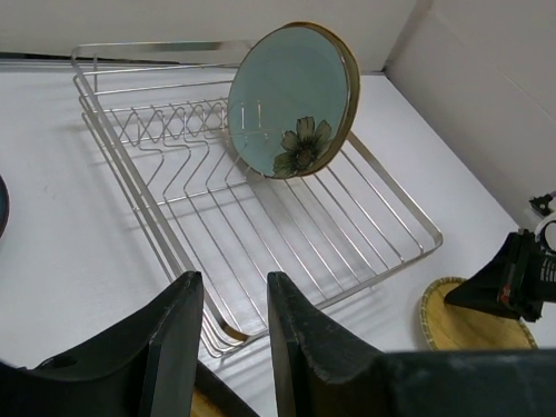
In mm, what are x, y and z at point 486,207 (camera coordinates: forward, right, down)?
(818, 380, -1)

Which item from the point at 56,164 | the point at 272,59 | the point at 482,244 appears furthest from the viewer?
the point at 482,244

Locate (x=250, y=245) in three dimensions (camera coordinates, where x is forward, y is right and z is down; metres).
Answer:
(0.552, -0.035, 0.047)

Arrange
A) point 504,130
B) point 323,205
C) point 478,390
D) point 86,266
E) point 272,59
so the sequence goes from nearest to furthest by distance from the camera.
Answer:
point 478,390 → point 86,266 → point 272,59 → point 323,205 → point 504,130

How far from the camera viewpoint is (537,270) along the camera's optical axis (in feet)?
1.70

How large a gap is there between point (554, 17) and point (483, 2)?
0.14 meters

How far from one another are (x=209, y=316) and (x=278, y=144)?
0.819 feet

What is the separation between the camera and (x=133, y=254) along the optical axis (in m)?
0.48

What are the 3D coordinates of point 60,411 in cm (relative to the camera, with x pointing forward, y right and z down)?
(4.4, -2.3, 2.2)

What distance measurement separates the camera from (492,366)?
3.4 centimetres

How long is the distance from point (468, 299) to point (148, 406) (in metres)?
0.58

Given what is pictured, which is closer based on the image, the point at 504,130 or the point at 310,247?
the point at 310,247

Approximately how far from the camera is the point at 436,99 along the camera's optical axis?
966 millimetres

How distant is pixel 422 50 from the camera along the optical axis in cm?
97.9

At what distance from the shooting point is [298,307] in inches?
4.16

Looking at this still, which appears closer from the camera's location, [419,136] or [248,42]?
[248,42]

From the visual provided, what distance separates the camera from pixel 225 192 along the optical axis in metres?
0.59

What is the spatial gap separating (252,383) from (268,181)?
0.976 feet

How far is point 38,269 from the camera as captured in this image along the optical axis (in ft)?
1.39

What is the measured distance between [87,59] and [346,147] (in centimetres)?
44.4

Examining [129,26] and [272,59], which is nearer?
[272,59]

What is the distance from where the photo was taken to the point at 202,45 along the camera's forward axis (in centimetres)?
70.6

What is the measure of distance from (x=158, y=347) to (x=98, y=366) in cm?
1.4
